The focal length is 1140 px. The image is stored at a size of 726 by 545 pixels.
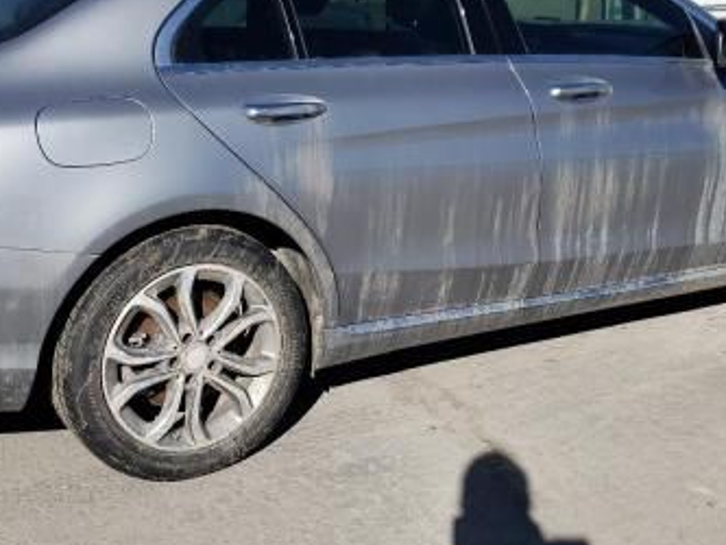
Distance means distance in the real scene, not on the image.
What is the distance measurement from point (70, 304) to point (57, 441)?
69 centimetres

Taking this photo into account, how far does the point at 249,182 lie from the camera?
3.14 m

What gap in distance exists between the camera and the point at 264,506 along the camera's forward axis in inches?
124

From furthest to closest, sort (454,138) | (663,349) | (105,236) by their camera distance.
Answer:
(663,349)
(454,138)
(105,236)

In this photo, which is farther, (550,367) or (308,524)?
(550,367)

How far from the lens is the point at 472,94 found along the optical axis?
3.56m

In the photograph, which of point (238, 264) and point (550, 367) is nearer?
point (238, 264)

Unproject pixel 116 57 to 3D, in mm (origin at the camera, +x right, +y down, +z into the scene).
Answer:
(-671, -584, 3054)

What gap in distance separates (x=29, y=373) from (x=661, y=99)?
2311 millimetres

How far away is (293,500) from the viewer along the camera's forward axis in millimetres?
3192

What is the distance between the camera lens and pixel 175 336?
3.16m

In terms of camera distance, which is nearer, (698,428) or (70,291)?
(70,291)

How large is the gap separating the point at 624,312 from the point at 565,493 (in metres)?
1.63

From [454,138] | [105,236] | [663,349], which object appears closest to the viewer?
[105,236]

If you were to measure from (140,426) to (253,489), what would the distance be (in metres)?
0.37

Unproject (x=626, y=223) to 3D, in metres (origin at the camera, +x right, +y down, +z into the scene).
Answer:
(0.90, -0.17, 3.93)

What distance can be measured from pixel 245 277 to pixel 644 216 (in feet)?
4.97

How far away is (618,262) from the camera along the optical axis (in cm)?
397

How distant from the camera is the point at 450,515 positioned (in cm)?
312

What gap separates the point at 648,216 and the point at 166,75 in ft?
5.91

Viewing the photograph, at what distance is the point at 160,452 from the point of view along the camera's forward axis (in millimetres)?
3220

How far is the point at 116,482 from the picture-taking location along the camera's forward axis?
3282 millimetres

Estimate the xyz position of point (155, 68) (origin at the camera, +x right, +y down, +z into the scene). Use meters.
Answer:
(-0.57, -0.56, 3.09)
